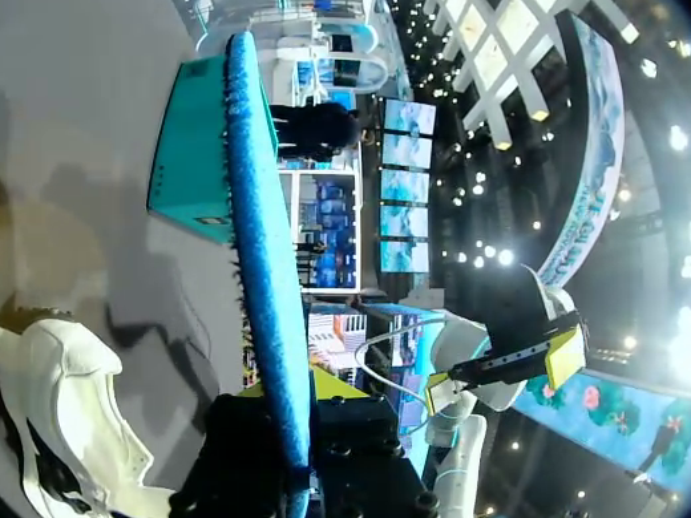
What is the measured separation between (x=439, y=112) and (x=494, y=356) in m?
7.787

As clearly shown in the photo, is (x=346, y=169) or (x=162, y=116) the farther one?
(x=346, y=169)

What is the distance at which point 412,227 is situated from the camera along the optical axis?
21.692 feet

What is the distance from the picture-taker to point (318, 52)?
181.86 inches

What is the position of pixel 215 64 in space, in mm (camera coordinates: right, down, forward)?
(-215, -346, 367)

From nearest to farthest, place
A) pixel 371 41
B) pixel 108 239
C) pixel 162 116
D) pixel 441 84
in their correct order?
pixel 108 239 → pixel 162 116 → pixel 371 41 → pixel 441 84

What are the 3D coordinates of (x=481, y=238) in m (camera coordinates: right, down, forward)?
(2.928, -0.451, 5.526)

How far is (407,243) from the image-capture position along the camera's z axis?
6.598 meters

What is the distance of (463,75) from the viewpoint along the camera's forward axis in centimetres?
514.1

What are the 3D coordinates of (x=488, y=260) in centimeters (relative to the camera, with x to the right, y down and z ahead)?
(298.8, 2.2, 533.5)

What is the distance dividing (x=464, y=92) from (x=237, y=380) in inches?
292.89

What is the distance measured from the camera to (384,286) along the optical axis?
6563mm

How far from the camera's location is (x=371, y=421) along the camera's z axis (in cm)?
6.5

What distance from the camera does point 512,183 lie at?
4.688m

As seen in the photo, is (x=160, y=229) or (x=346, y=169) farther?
(x=346, y=169)

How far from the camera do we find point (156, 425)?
31.6 centimetres

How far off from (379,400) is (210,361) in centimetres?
65.4

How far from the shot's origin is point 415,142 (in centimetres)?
657.7

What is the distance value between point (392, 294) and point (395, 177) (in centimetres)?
280.6

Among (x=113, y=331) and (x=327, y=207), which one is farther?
(x=327, y=207)

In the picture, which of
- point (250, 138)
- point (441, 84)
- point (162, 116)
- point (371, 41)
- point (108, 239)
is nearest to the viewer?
point (250, 138)

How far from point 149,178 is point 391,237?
21.000ft

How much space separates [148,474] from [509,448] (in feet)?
19.165
